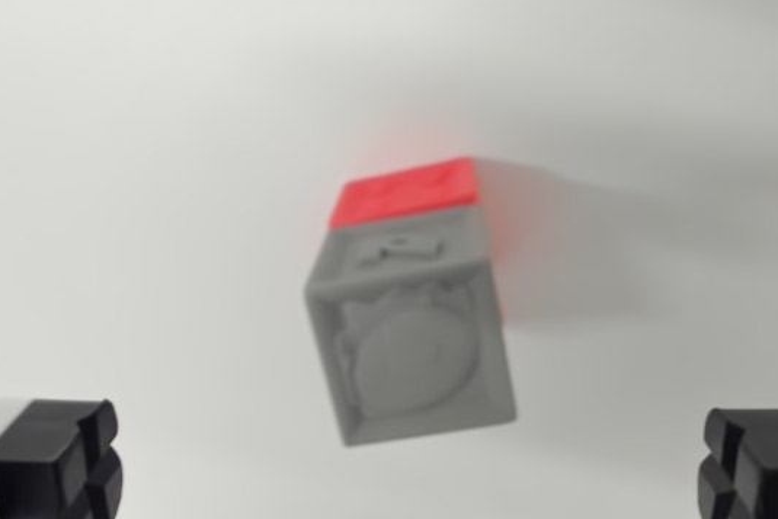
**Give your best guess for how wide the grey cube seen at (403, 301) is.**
The breadth of the grey cube seen at (403, 301) is about 5.4 cm.

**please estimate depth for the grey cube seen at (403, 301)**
The distance from the camera to the grey cube seen at (403, 301) is 21.1 cm.

